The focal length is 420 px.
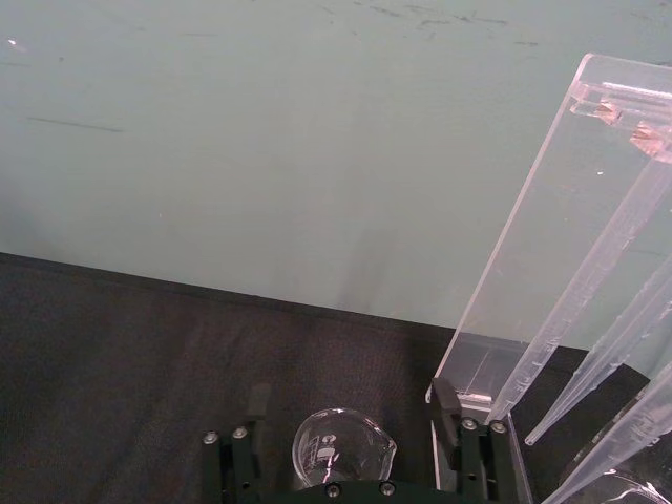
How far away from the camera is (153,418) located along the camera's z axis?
8.35 inches

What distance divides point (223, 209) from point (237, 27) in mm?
240

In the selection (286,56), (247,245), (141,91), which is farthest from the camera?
(247,245)

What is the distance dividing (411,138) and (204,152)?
0.262m

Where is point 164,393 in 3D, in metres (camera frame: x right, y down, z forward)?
(-0.092, 0.077, 0.224)

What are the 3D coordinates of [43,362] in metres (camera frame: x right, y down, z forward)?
(-0.161, 0.061, 0.227)

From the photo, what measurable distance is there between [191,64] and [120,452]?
16.19 inches

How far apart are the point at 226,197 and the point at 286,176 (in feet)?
0.309

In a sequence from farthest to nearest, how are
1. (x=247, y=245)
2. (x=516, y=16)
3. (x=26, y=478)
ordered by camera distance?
1. (x=247, y=245)
2. (x=516, y=16)
3. (x=26, y=478)

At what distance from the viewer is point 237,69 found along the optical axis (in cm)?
46.1

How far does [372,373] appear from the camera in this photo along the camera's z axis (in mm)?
250

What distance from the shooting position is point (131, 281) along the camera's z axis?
283 mm

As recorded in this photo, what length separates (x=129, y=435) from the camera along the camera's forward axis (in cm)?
20.4

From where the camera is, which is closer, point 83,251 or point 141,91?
point 141,91

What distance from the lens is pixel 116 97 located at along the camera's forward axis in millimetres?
494

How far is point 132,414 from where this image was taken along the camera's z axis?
0.697 feet

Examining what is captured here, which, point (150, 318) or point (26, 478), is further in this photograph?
point (150, 318)

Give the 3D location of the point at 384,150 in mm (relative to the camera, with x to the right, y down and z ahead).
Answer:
(62, -125, 506)

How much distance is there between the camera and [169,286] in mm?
286

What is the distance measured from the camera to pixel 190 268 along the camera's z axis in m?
0.668

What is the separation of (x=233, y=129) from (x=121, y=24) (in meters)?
0.157

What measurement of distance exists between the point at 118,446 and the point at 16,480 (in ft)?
0.131

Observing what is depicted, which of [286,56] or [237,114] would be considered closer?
[286,56]
